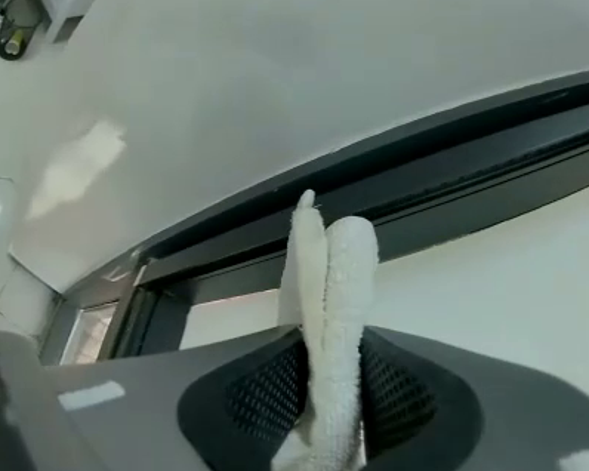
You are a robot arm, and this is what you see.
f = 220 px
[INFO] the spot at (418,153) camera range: 6.2in.
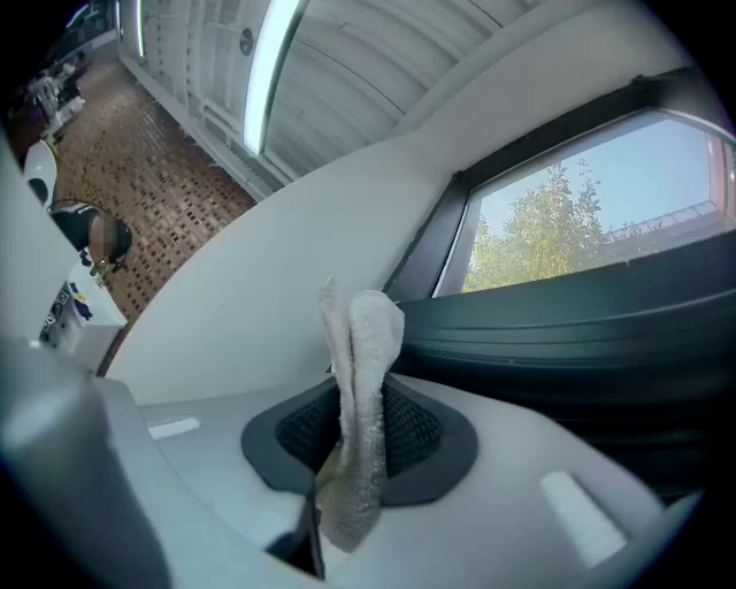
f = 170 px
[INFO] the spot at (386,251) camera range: 13.6in.
